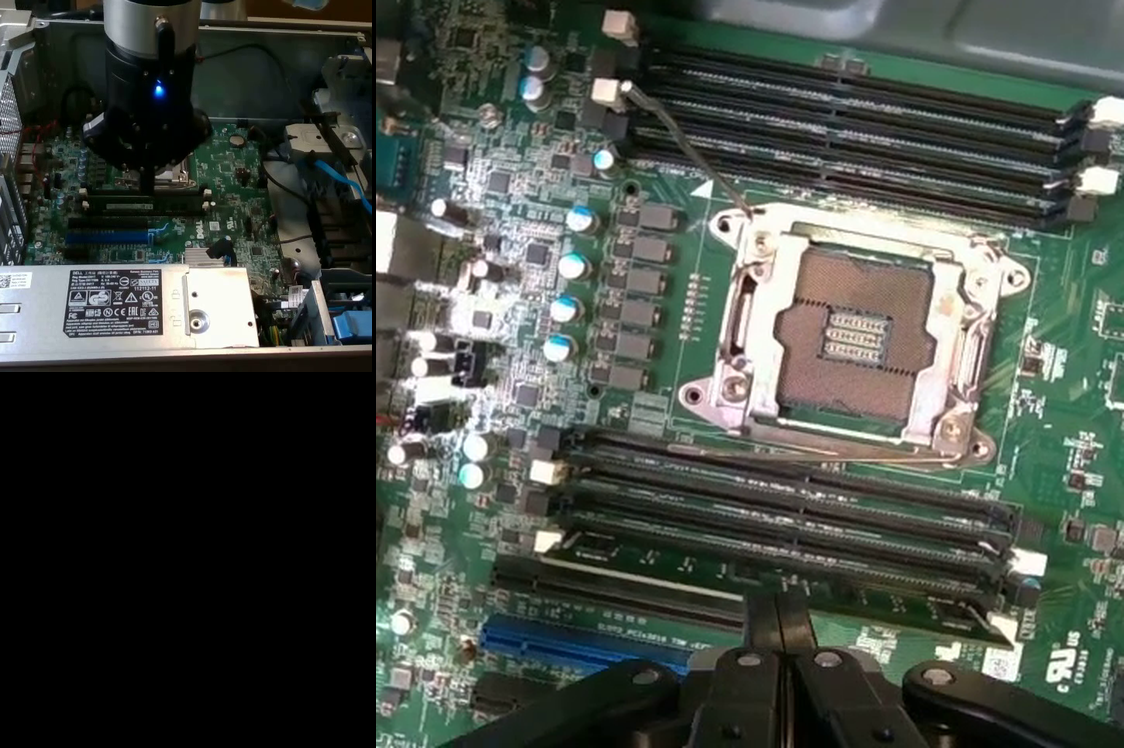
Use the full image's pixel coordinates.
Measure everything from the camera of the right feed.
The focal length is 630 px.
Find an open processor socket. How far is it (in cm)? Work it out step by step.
Pixel: (846, 332)
Opposite edges: (726, 313), (986, 361)
Span in the image = sqrt((986 - 726)**2 + (361 - 313)**2) = 264 px
Actual span ~ 8.3 cm
Depth = focal length * actual span / span in the image = 630 * 8.3 / 264 = 19.8 cm
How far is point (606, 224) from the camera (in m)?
0.20
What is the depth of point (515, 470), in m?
0.21
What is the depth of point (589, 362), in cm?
20.7
